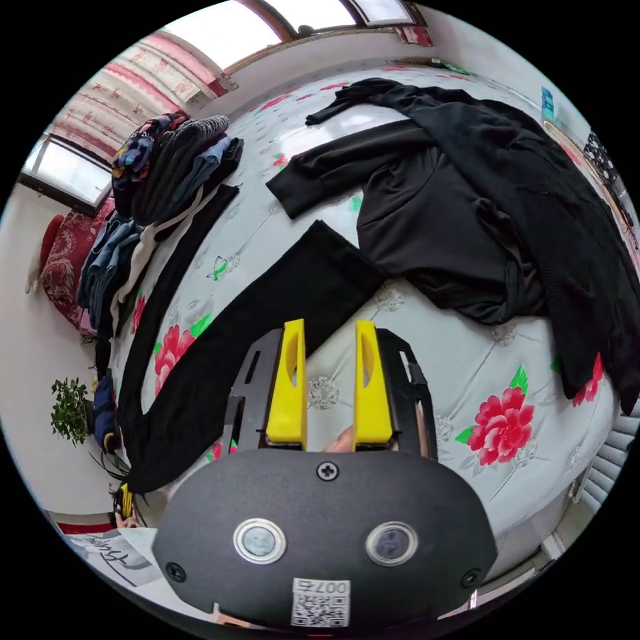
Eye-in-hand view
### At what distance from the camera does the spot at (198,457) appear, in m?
That's 0.232 metres.

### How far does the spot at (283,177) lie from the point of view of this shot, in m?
It's 0.255 metres away.

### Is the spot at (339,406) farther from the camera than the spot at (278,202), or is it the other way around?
The spot at (278,202) sits farther back.

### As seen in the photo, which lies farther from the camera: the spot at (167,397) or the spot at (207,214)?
The spot at (207,214) lies farther out.

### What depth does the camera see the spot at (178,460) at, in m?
The depth is 0.246 metres.

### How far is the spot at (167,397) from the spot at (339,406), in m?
It comes to 0.336 metres.

